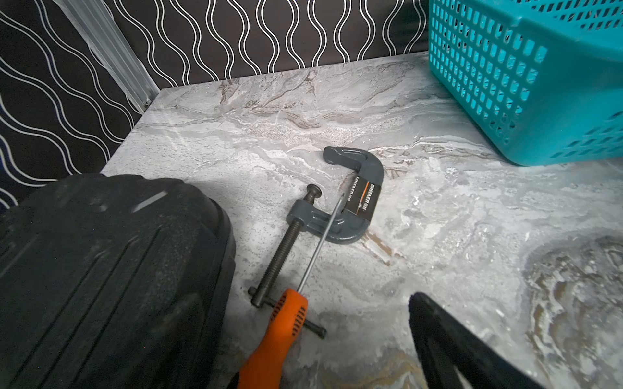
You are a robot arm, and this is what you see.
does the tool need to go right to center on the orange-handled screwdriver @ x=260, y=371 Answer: no
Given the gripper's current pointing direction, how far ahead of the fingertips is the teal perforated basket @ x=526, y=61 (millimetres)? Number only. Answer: 102
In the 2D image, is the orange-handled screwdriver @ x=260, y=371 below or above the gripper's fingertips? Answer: below
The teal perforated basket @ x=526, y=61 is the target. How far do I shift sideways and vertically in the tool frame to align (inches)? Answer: right by 5.8; up by 3.6
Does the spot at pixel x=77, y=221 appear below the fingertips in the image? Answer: no
